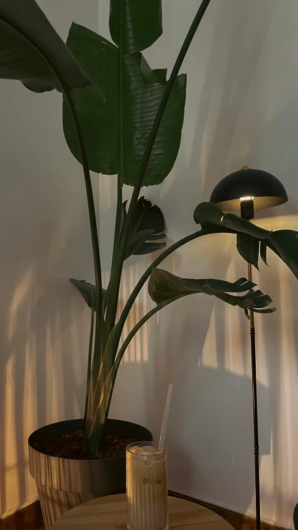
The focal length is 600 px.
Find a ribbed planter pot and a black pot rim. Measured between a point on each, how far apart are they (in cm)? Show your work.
Ribbed planter pot: at (77, 473), depth ≈ 163.9 cm
Black pot rim: at (80, 419), depth ≈ 199.3 cm
Difference in the image plane ≈ 6.4 cm
Depth difference = 199.3 - 163.9 = 35.4 cm
Distance = √(difference in the image plane² + depth difference²) = √(6.4² + 35.4²) = 36.0 cm
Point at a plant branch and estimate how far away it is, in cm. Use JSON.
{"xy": [90, 210], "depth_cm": 172.4}
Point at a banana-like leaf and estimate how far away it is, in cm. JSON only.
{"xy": [124, 98], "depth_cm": 184.8}
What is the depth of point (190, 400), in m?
2.22
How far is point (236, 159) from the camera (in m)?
2.19
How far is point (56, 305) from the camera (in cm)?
224.3
